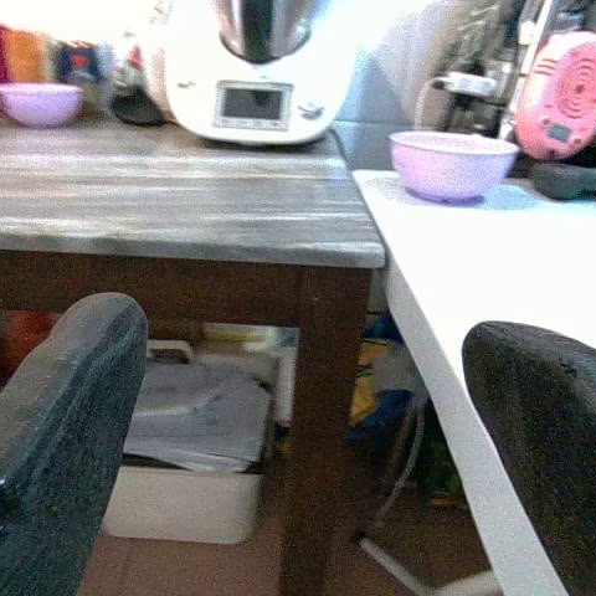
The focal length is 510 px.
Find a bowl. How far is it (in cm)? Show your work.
Position in the image: (442, 167)
Edges: (393, 163), (508, 172)
Size in pixels = sqrt((508 - 393)^2 + (172 - 163)^2) = 115 px
True size ≈ 12.6 cm
Depth = focal length * true size / size in pixels = 510 * 12.6 / 115 = 55.9 cm
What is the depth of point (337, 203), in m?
0.536
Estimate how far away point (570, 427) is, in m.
0.072
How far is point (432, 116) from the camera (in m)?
1.021
